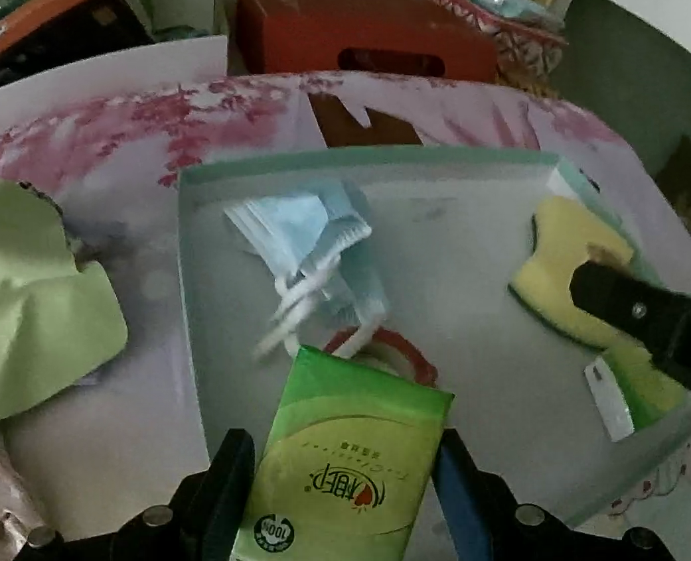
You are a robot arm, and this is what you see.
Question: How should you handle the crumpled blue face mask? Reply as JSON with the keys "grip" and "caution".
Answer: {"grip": "pinch the folded fabric gently", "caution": "avoid snagging or pulling on the white ear loops"}

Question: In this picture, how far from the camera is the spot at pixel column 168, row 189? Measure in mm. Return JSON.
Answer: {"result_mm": 241}

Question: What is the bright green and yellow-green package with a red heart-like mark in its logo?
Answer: A pack of tissues

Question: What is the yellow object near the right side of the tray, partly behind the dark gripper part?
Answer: It is a yellow sponge with a dark scouring side.

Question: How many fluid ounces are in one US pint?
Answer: There are 16 US fluid ounces in one US pint.

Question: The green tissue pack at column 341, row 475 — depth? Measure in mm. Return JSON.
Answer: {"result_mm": 95}

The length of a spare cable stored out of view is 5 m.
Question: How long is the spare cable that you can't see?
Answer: The spare cable is 5 m long.

